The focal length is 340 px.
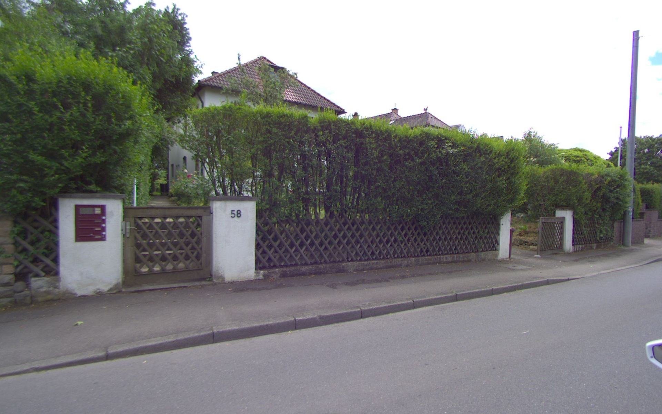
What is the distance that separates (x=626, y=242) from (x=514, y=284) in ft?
39.6

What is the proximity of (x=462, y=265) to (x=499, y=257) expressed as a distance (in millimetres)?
1773

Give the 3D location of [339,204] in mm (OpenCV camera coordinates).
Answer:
(122, -112, 7413)

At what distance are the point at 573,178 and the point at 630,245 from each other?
6.51 meters

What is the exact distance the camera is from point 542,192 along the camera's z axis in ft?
40.8

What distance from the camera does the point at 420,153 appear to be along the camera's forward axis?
293 inches

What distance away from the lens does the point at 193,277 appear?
653 cm

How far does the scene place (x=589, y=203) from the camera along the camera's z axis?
12983 millimetres

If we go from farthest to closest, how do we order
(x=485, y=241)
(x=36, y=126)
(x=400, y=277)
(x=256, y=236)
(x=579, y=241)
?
(x=579, y=241), (x=485, y=241), (x=400, y=277), (x=256, y=236), (x=36, y=126)

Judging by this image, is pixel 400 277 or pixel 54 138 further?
pixel 400 277

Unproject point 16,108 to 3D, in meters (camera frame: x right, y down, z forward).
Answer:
(-3.89, -1.19, 4.17)

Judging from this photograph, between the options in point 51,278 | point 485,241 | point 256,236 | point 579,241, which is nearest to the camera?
point 51,278

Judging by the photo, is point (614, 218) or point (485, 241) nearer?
point (485, 241)

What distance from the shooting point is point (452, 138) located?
8.05 metres

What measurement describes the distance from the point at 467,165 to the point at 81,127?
300 inches

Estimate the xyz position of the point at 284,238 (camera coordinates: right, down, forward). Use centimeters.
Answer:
(-91, 52, 628)

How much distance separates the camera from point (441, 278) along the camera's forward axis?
7.44 metres

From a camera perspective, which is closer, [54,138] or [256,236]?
[54,138]

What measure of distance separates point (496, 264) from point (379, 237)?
4146mm

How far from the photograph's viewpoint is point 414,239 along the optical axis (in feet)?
26.0

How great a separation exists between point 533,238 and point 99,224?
14.0m

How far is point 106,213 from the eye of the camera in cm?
486

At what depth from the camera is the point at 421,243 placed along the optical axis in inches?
319
